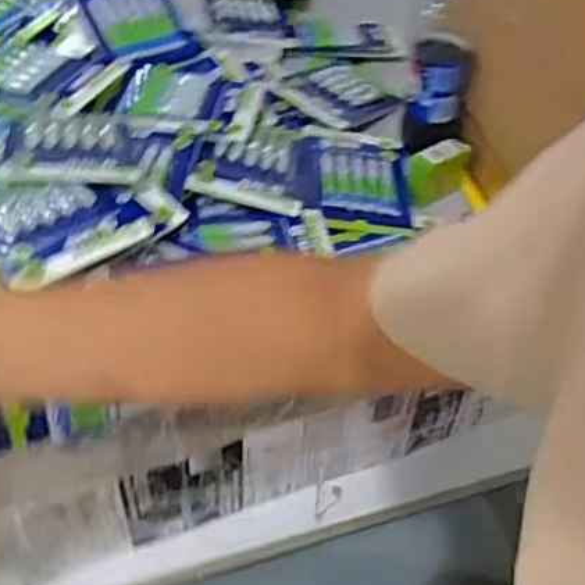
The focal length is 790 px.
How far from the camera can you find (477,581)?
1390 mm

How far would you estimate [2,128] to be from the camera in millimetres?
797

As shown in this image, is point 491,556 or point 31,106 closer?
point 31,106

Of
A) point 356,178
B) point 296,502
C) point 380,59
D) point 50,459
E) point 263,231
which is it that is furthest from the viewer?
point 380,59

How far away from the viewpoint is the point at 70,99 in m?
0.80

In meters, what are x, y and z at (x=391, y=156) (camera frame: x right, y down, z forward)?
(0.113, -0.156, 0.904)

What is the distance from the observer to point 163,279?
0.40 meters

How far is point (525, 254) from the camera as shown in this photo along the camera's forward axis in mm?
302

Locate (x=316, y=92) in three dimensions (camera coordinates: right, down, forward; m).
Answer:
(0.029, -0.247, 0.978)

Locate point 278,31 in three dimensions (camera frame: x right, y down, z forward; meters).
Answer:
(-0.019, -0.354, 1.075)

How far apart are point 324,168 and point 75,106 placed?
25.9cm

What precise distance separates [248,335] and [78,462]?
0.20m

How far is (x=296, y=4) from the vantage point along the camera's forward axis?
115.2 centimetres

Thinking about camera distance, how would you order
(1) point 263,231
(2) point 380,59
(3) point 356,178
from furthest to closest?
(2) point 380,59 > (3) point 356,178 > (1) point 263,231

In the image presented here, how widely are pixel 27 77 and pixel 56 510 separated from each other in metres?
0.49

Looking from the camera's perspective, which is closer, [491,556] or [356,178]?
[356,178]

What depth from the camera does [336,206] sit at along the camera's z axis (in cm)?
81.6

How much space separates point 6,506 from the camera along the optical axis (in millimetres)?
507

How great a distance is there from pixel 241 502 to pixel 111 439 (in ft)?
0.42

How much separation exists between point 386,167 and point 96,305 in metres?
0.55

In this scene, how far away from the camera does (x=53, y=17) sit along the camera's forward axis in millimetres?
936

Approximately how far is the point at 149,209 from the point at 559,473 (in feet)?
1.67

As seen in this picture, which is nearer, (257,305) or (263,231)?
(257,305)
